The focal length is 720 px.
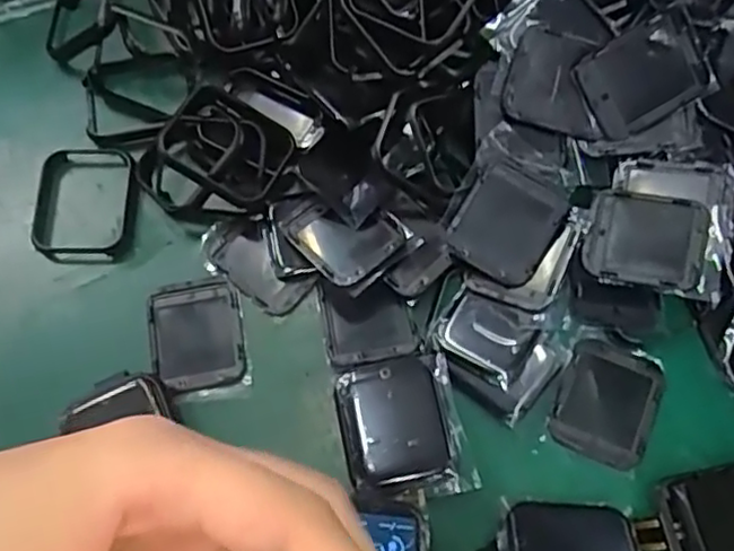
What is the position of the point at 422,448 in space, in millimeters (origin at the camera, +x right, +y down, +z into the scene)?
(18, 56, 233)

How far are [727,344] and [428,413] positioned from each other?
108mm

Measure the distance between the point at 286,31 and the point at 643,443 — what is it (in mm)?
199

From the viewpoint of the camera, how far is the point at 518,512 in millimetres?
233

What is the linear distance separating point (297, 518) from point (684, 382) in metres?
0.17

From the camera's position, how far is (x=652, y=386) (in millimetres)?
253

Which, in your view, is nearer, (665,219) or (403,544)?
(403,544)

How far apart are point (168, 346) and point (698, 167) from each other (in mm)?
201

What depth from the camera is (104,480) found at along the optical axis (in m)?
0.15

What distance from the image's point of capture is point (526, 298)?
0.25 metres

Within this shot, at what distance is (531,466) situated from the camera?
246 millimetres

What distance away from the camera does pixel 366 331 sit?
0.26 meters

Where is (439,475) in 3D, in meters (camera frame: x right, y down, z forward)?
(0.023, 0.065, 0.231)

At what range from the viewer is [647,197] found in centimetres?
25.8

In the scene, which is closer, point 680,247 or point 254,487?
point 254,487

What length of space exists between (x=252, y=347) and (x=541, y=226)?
11.3 cm

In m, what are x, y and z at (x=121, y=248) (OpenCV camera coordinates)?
(-0.094, -0.010, 0.273)

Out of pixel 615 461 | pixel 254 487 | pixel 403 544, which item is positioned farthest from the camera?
pixel 615 461

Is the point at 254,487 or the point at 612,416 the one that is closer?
the point at 254,487

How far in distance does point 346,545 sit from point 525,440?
0.11 meters

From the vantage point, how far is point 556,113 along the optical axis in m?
0.26

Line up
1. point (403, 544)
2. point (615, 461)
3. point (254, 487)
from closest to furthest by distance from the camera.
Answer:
1. point (254, 487)
2. point (403, 544)
3. point (615, 461)

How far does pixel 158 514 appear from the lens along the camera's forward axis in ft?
0.51
